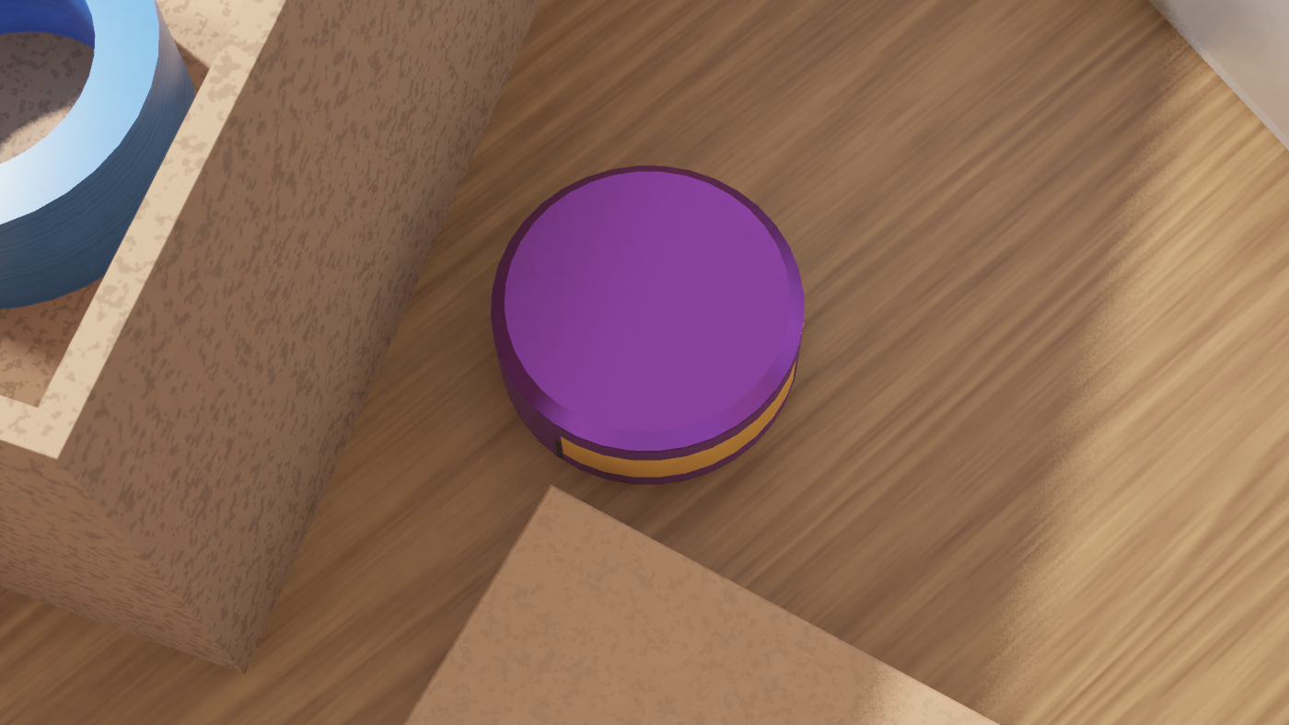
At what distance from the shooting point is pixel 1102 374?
1.795 feet

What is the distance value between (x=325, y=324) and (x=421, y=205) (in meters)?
0.063

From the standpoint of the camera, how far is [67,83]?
586mm

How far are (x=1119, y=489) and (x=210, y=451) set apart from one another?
249mm

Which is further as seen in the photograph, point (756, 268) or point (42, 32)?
point (42, 32)

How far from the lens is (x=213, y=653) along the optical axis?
1.657ft

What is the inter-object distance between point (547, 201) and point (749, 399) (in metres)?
0.081

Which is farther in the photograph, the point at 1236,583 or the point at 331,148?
the point at 1236,583

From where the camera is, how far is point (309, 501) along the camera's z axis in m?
0.526

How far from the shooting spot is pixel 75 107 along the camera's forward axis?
1.730ft

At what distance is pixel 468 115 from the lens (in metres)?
0.558

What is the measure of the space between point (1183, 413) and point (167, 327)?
290mm

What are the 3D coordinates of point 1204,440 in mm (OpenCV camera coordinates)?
(156, 22, 539)

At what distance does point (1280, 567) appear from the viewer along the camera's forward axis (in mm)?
525

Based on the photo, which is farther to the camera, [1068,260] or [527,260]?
[1068,260]

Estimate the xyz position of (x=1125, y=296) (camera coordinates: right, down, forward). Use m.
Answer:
(0.138, -0.019, 0.556)

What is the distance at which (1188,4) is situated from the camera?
56.7 centimetres
